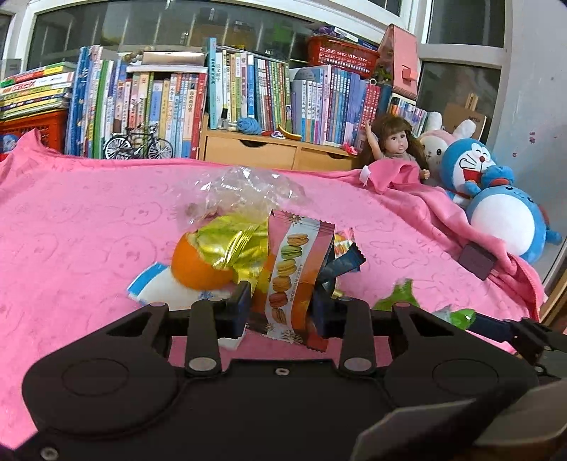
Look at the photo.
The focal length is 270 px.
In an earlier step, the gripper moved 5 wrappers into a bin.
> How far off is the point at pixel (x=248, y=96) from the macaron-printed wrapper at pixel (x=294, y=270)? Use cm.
Going straight from the macaron-printed wrapper at pixel (x=294, y=270) to the point at pixel (x=248, y=96) covers 61.6 centimetres.
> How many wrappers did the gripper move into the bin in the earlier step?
The gripper moved 5 wrappers into the bin.
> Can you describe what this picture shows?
A black gripper reaches toward a pile of wrappers and other small items on a pink cloth, with rows of books, a doll and plush toys behind it.
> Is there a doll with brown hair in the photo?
Yes, a doll with brown hair is sitting near the plush toys.
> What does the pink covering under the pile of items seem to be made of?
It seems to be made of soft fabric.
